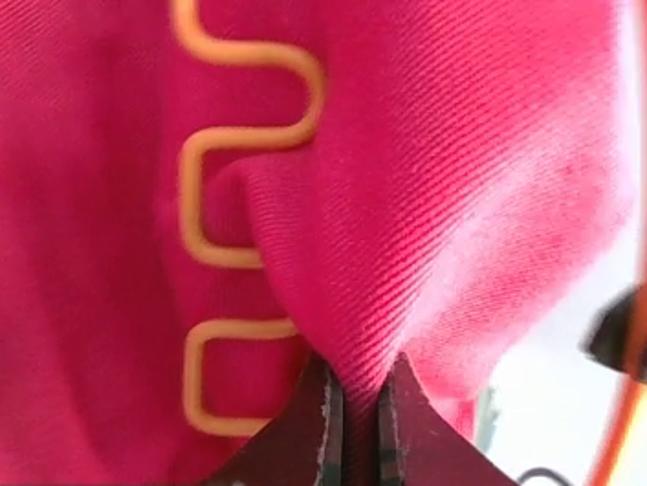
Prompt: Now find how far the spot at pixel (x=383, y=129) is from the spot at pixel (x=554, y=149).
A: 6 centimeters
B: 4 centimeters
Response: B: 4 centimeters

Prompt: What is the distance between the camera and the spot at pixel (x=554, y=149)?
A: 50 centimeters
B: 7 centimeters
C: 13 centimeters
D: 26 centimeters
Response: C: 13 centimeters

Prompt: Tell me the distance between the camera and the spot at pixel (x=204, y=323).
A: 23 centimeters
B: 16 centimeters
Response: B: 16 centimeters

Prompt: is the spot at pixel (x=383, y=129) nearer to camera compared to the spot at pixel (x=11, y=312)
A: Yes
B: No
Response: A: Yes

Prompt: How far is the spot at pixel (x=391, y=88) from me, looking through this camera?
A: 12 centimeters
B: 7 centimeters
C: 4 centimeters
Response: A: 12 centimeters

